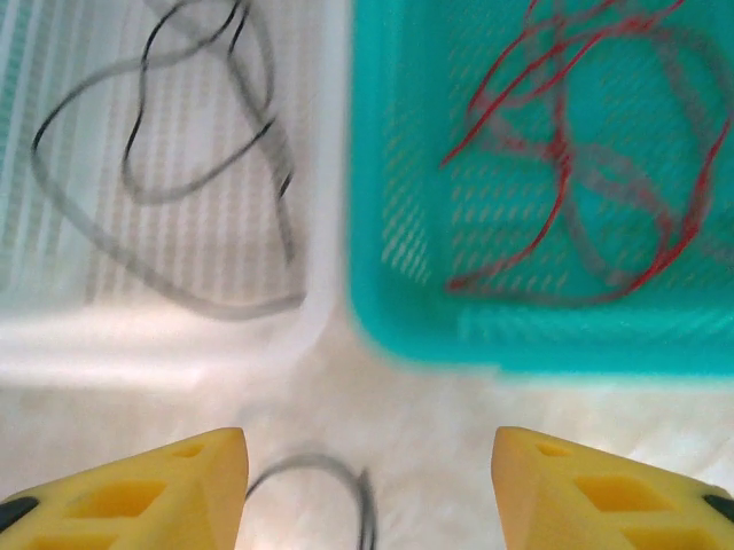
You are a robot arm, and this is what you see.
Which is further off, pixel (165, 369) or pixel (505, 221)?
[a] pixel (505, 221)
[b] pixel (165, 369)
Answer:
a
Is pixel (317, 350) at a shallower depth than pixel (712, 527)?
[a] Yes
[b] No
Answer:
b
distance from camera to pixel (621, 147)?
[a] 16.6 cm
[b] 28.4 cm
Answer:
b
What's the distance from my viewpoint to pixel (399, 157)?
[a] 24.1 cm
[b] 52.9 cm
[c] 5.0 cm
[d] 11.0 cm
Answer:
a
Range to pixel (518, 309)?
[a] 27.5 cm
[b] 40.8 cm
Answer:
a
